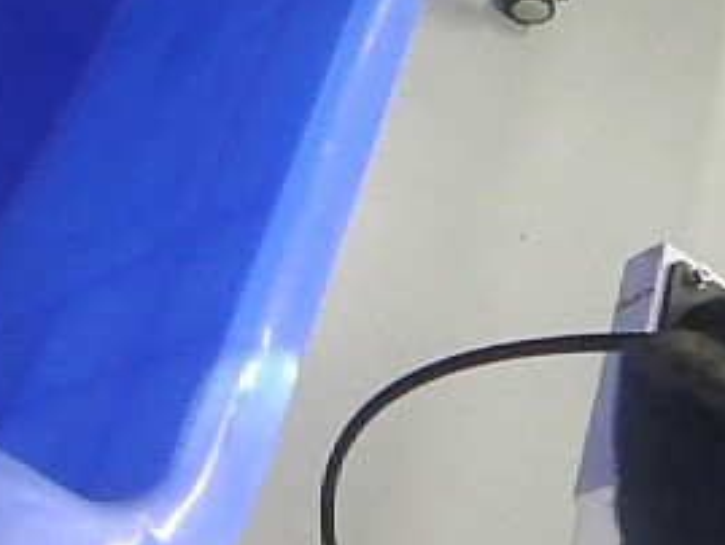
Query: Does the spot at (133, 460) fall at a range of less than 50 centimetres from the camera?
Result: yes
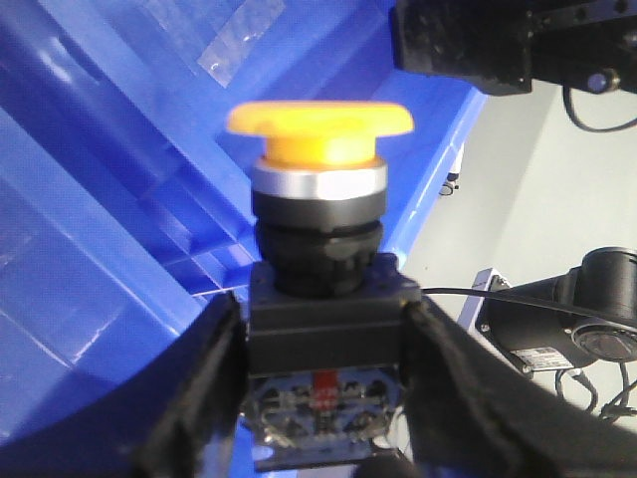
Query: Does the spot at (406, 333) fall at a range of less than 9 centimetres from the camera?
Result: no
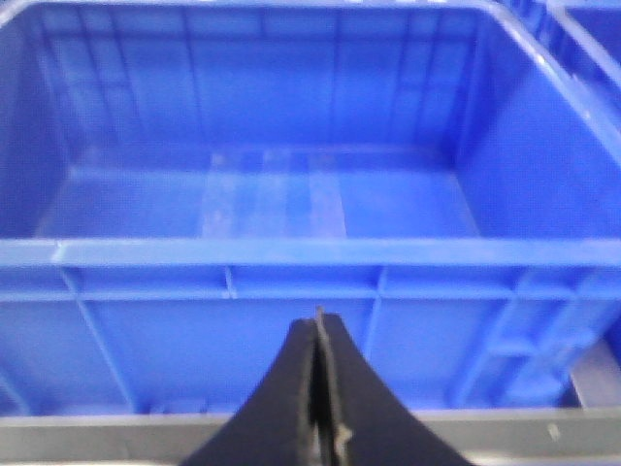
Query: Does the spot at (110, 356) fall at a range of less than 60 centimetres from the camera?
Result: yes
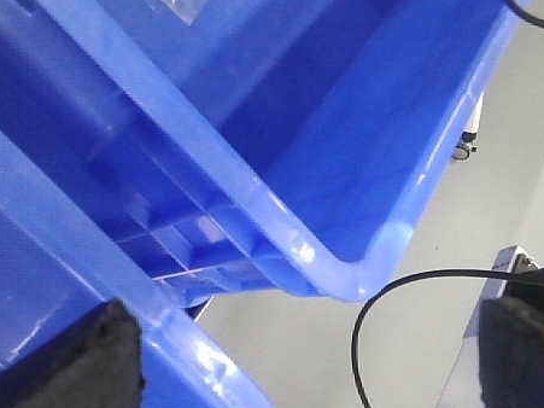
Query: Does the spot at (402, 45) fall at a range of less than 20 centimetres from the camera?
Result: no
